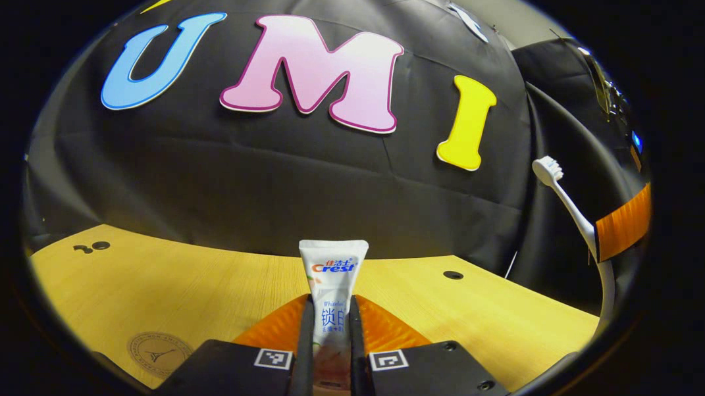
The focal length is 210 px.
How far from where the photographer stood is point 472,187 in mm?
563

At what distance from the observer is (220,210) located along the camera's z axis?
384mm

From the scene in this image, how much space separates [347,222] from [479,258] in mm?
578

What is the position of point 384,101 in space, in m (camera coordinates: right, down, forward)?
(0.074, -0.241, 0.419)

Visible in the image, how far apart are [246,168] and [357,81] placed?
0.310m

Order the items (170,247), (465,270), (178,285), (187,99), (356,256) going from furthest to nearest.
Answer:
(465,270), (170,247), (187,99), (178,285), (356,256)

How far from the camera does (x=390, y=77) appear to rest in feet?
1.347

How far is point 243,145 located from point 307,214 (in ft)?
0.690

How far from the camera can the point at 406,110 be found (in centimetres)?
44.3

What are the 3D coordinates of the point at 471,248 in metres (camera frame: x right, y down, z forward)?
(0.428, 0.197, 0.646)

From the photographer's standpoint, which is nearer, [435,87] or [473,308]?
[473,308]

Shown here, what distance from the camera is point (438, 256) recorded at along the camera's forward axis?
2.023 ft

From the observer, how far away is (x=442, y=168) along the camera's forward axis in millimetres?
512

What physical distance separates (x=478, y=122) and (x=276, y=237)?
65.3 cm

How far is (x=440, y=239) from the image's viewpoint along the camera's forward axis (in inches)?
23.02

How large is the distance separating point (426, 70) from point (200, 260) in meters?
0.746

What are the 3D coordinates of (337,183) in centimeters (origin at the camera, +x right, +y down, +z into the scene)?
(-3.1, -3.4, 44.0)

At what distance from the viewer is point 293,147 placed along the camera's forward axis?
0.388 metres

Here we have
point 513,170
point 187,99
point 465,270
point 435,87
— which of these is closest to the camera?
point 187,99

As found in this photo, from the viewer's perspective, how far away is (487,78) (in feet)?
1.638

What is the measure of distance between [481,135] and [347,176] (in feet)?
1.434

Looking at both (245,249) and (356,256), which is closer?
(356,256)

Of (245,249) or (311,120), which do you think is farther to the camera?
(245,249)
